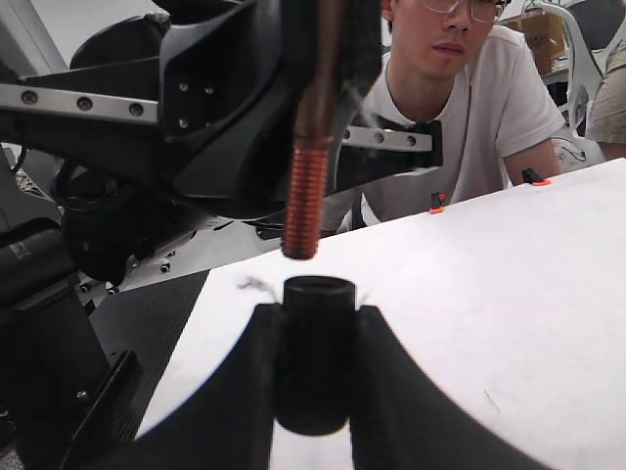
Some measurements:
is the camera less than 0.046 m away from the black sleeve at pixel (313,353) nope
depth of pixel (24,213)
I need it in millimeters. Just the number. 377
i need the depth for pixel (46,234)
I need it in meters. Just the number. 0.382
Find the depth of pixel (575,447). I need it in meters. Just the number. 0.248
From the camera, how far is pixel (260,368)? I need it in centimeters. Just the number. 8.5
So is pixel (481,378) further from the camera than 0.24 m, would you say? yep
